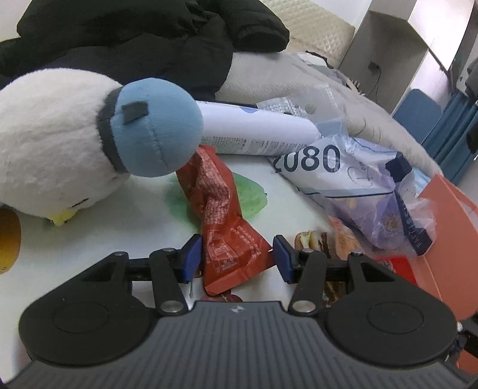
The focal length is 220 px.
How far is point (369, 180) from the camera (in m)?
0.21
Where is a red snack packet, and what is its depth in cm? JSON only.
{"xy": [236, 253], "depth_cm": 13.8}
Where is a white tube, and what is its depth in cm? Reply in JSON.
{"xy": [233, 129], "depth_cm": 23.0}
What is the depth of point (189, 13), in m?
0.31
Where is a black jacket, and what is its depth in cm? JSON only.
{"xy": [185, 42], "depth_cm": 30.7}
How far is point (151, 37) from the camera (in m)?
0.26
